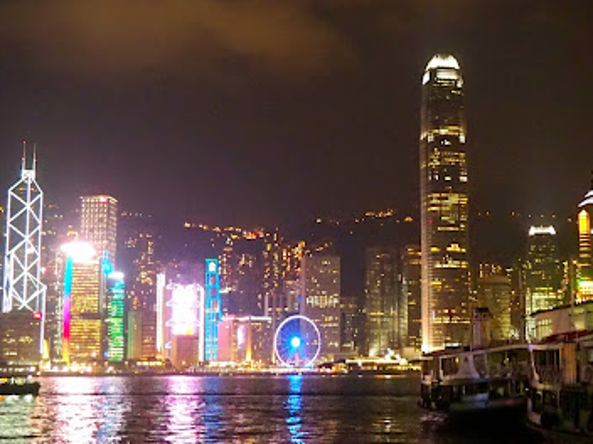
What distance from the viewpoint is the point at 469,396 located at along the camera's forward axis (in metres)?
74.0

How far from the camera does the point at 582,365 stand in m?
54.9

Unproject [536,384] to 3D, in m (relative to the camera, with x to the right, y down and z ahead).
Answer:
(16.22, 11.01, 63.57)

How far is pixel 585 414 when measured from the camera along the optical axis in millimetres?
52468

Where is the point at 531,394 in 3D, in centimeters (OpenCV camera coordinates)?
(1646, 1213, 6593)

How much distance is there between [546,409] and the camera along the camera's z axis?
58976mm

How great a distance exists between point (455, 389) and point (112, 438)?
2755 centimetres

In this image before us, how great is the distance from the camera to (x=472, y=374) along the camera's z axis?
7606cm

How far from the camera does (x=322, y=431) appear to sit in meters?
77.5

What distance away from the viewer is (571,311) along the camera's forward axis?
78.0m

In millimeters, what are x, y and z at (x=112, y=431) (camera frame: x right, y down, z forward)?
(-14729, 16867, 78586)

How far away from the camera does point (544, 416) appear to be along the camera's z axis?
5926 centimetres

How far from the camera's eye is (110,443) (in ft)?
220
